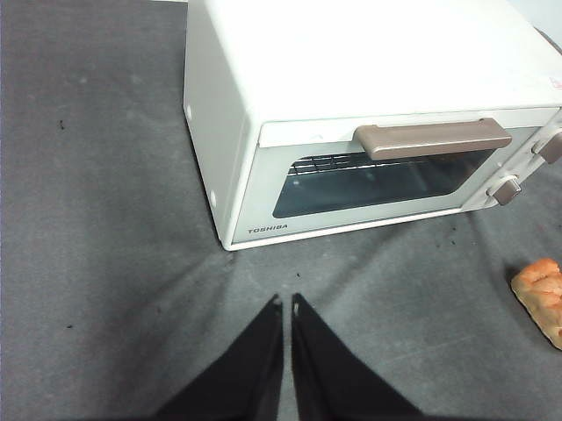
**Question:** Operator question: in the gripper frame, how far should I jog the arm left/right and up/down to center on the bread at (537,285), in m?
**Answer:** Shift 0.284 m right and 0.169 m down.

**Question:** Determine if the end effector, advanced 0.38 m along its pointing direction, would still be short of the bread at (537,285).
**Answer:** nope

